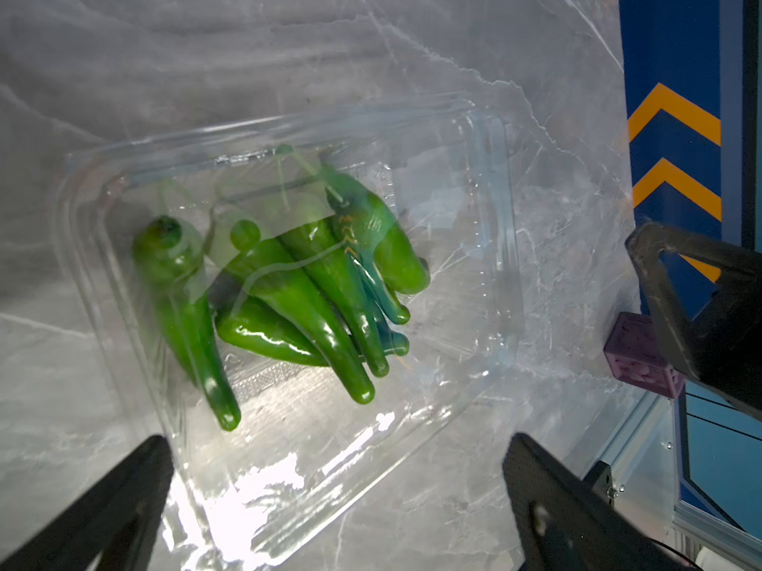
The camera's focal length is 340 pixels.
Q1. Listing them right to left as the camera sees them, which should I name first, the pepper at (175, 243) or the small purple cube at (637, 362)?
A1. the small purple cube

Q2. If you scatter-plot the objects' pixel coordinates on matplotlib's default y-up axes without inverting them, which of the pepper at (175, 243) or the small purple cube at (637, 362) is plotted lower?
A2. the pepper

Q3. Is the small purple cube at (637, 362)'s center x pixel coordinate greater than the pepper at (175, 243)'s?
A3. yes

